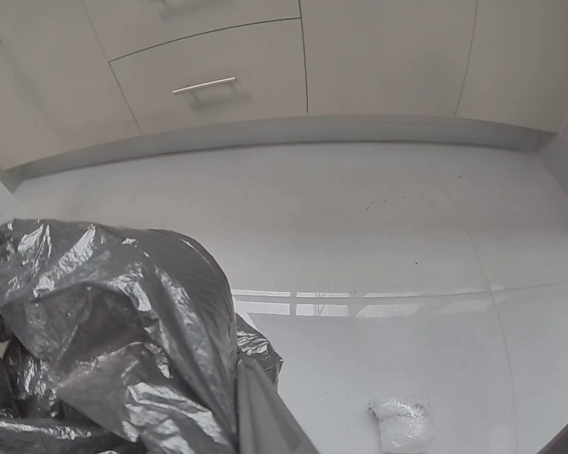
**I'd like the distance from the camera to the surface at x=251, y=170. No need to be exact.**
64 centimetres

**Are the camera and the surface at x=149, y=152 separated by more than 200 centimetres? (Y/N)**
N

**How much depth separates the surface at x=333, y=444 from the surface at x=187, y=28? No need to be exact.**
14 centimetres

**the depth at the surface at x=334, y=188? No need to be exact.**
58 centimetres

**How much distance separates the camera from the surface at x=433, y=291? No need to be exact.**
41 centimetres

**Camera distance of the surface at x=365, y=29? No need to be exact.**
43 centimetres

